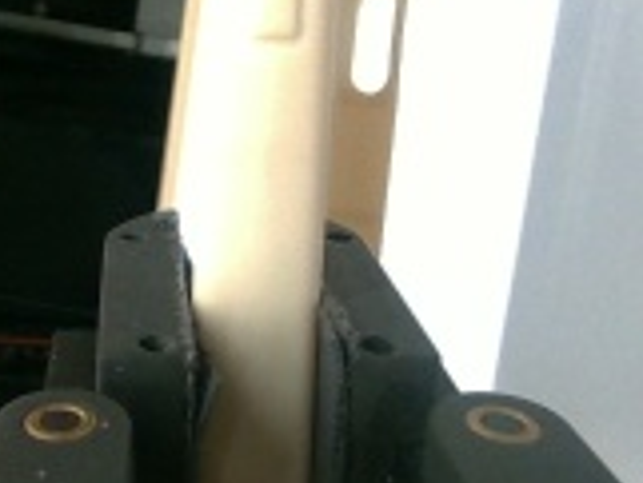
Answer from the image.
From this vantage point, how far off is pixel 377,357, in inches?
about 3.1 inches
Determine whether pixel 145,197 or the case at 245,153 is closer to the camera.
the case at 245,153
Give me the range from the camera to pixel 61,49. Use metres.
about 1.644 metres
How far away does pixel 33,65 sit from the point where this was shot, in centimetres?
about 162.9 centimetres
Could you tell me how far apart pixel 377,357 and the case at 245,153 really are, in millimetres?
about 23 millimetres
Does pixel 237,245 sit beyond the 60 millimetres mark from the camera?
yep
